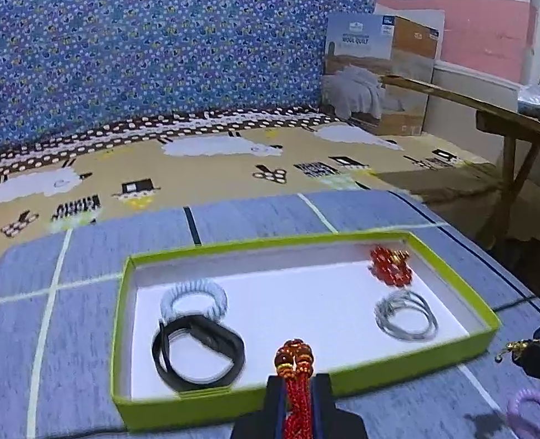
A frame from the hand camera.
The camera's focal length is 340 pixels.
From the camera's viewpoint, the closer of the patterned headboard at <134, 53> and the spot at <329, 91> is the patterned headboard at <134, 53>.
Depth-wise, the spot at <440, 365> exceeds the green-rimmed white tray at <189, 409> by 2in.
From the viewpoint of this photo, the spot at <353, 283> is 12in away.
